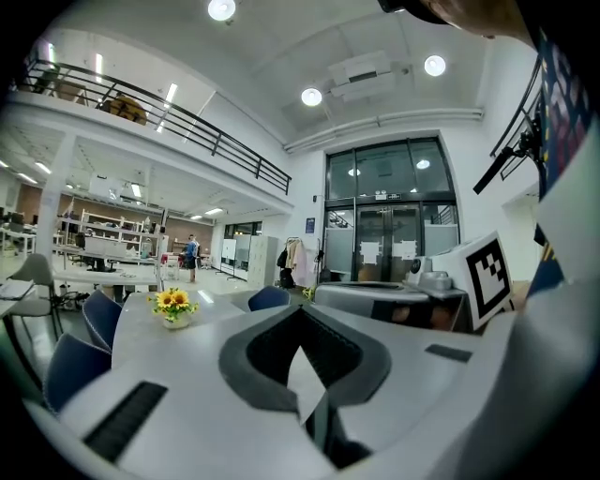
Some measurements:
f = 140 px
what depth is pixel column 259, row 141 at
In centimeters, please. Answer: 370.8 centimeters
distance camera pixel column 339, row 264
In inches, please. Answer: 150.9 inches
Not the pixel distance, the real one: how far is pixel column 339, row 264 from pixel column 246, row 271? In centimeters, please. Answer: 387.0 centimeters
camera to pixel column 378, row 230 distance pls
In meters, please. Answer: 3.398 meters
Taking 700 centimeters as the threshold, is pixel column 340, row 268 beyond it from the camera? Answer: No
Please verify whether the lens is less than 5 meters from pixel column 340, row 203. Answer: Yes
